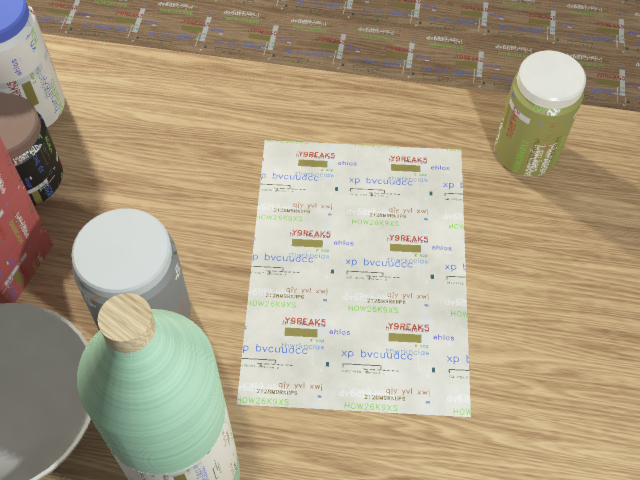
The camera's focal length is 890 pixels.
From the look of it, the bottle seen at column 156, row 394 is 52.9 cm from the camera.
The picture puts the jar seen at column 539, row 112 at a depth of 84.0 cm.
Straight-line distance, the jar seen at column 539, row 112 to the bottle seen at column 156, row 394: 48.4 cm.
